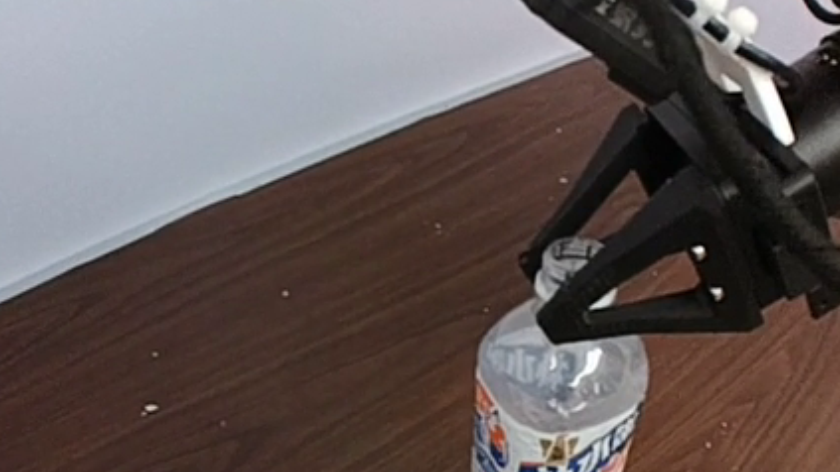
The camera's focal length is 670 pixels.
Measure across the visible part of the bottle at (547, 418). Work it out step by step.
Physical size ≈ 6.6 cm
Opposite edges: (475, 413), (634, 425)
Apparent size = sqrt((634 - 475)^2 + (425 - 413)^2) = 159 px
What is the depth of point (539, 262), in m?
0.26
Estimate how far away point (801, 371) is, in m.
0.44
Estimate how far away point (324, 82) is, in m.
0.63
